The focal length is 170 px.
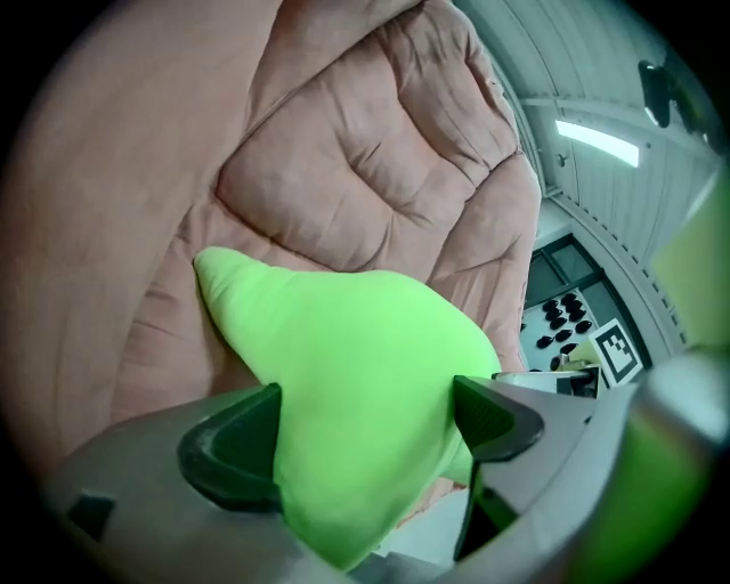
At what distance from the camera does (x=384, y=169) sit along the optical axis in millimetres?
226

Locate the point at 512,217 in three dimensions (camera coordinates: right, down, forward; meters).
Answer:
(0.305, -0.166, 0.281)

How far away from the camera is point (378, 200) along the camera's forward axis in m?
0.254

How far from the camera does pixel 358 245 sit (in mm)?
249

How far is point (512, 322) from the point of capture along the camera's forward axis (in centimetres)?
26.9

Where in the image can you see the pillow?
[355, 365]

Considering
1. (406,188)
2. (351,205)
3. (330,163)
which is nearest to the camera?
(330,163)

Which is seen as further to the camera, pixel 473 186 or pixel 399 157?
pixel 473 186

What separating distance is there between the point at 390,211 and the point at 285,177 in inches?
6.90

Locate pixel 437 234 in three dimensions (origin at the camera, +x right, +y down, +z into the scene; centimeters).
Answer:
(13.4, -11.8, 30.9)

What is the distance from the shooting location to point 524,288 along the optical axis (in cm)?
28.8

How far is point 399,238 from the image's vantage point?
0.286m

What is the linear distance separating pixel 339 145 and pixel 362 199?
3.12 inches

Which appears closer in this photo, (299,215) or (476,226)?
(299,215)

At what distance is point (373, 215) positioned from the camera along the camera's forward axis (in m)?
0.249

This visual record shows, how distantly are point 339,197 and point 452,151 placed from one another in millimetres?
241

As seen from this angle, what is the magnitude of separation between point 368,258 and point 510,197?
1.141 feet

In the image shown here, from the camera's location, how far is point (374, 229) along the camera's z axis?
0.842 feet
